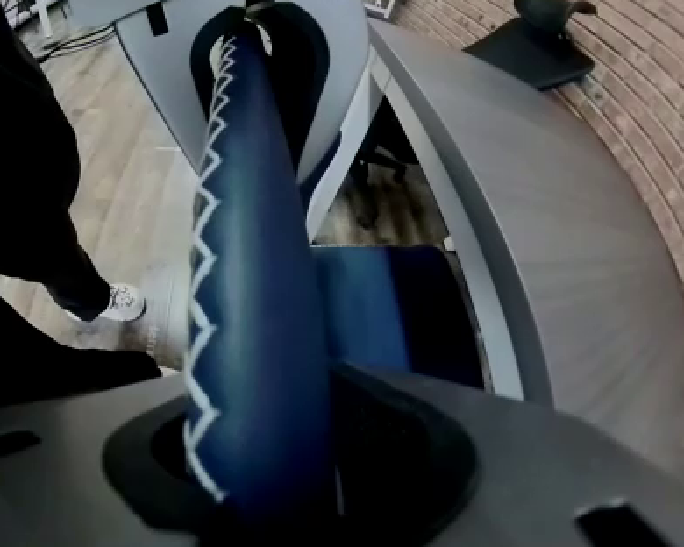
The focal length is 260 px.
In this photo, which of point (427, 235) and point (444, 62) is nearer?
point (444, 62)

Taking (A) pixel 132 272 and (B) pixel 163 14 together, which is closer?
(B) pixel 163 14

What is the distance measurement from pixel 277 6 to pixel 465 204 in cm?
19.2

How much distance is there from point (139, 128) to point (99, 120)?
0.252 m

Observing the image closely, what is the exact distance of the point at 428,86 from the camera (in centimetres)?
24.8

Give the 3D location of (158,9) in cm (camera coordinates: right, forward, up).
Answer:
(-6.0, 4.9, 9.0)

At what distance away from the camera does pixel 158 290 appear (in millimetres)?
714

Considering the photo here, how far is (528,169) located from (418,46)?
0.850ft

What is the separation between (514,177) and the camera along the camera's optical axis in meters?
0.222

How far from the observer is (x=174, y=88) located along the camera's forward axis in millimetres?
72

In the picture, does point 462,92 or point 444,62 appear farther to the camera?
point 444,62

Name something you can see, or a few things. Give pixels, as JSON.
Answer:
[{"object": "backrest", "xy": [249, 295]}]

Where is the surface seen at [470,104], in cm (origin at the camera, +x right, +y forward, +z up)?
(16.2, 26.8, 19.2)

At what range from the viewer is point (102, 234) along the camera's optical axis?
68.1cm

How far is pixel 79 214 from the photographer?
659 millimetres

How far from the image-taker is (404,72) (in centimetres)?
25.5

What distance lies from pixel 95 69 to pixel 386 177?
191.2 cm

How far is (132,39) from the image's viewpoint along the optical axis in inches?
1.99
